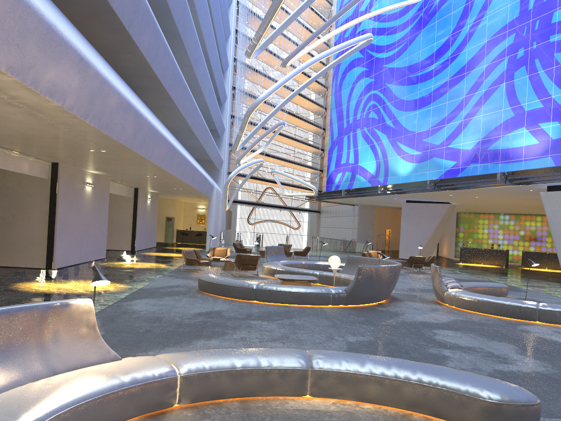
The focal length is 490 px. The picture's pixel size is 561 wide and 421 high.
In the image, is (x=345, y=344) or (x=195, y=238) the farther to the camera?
(x=195, y=238)

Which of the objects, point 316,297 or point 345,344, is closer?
point 345,344

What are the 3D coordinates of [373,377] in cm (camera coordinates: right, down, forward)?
(94, 169, 489)

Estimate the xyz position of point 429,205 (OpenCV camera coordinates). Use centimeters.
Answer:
(1017, -33, 3342)

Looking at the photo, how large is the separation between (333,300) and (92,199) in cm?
1183

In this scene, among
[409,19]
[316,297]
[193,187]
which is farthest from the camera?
[409,19]

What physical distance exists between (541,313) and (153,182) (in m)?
16.9

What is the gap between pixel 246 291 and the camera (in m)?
11.2

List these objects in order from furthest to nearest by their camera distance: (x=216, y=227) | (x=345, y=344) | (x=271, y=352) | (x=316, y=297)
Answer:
1. (x=216, y=227)
2. (x=316, y=297)
3. (x=345, y=344)
4. (x=271, y=352)

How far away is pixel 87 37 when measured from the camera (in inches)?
540

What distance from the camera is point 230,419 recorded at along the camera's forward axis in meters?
4.41

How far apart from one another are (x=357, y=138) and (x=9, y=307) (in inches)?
1382

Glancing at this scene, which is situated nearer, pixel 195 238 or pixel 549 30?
pixel 549 30

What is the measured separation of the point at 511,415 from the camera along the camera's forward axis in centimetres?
426

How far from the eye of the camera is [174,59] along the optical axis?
1529 centimetres

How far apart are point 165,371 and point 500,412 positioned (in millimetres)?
3036

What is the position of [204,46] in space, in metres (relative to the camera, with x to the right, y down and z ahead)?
(-4.30, -9.32, 28.16)

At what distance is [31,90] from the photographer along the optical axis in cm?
675

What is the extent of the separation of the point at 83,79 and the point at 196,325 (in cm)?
444

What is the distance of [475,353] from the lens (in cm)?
746

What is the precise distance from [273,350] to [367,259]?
10.1 m

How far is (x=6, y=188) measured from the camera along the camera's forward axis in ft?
51.3

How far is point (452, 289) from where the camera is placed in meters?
12.5
